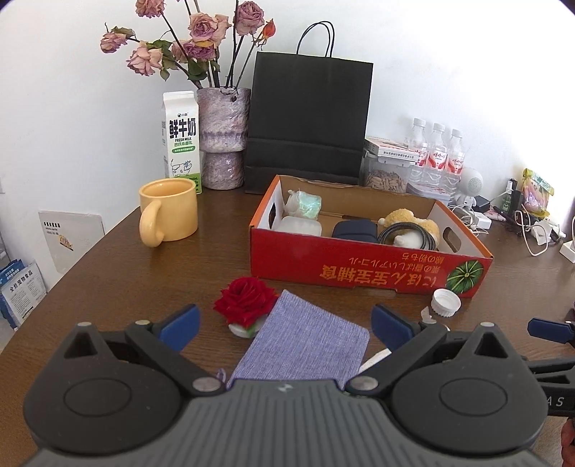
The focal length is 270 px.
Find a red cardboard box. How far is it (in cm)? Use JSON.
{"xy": [359, 267], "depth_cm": 31.2}
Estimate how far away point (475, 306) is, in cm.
30.8
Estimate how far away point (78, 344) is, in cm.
6.8
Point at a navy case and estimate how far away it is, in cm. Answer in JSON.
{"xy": [354, 228], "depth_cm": 40.4}
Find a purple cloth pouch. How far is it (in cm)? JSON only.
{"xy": [305, 345], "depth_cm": 23.1}
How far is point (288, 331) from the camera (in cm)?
23.8
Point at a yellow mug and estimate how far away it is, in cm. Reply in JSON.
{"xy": [169, 212], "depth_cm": 37.2}
